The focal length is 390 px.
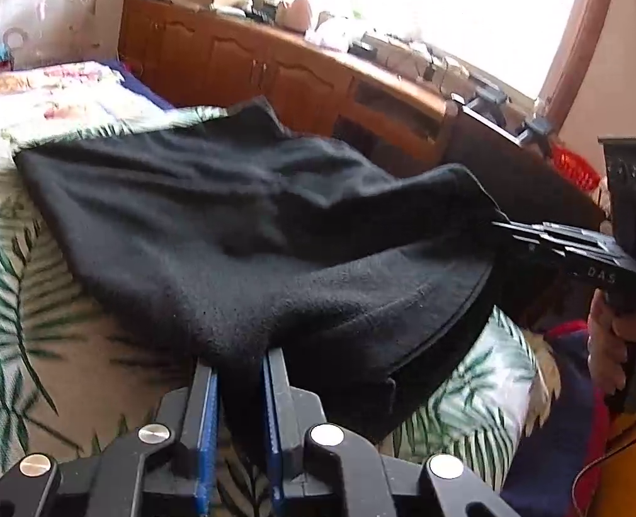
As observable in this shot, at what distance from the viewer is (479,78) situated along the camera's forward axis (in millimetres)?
1305

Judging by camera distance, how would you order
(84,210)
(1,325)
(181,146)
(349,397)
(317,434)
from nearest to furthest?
(317,434), (349,397), (1,325), (84,210), (181,146)

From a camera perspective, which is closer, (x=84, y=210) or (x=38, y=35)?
(x=84, y=210)

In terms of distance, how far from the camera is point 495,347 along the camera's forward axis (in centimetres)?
31.8

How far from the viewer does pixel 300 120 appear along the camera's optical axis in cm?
138.1

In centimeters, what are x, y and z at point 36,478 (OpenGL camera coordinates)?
(-5.0, -4.2, -5.0)

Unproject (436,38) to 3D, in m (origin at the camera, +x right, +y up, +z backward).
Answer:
(0.535, 0.903, -1.395)

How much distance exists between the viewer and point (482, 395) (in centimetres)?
26.6

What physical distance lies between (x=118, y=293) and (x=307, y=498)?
148mm

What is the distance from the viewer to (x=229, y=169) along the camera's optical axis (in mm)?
305

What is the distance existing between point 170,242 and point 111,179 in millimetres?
96

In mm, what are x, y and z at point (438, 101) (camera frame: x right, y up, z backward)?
(434, 533, -1230)

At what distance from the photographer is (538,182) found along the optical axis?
72.6cm

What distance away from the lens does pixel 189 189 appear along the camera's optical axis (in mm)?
270

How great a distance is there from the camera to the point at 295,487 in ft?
0.219

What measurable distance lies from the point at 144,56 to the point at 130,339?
1.977 m

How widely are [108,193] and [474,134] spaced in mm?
735

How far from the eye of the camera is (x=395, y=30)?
1.458 metres

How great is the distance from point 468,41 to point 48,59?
194.2 cm

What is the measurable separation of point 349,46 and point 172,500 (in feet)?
5.357

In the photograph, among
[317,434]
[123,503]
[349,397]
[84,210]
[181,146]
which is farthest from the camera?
[181,146]

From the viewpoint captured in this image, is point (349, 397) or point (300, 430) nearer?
point (300, 430)

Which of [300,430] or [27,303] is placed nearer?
[300,430]
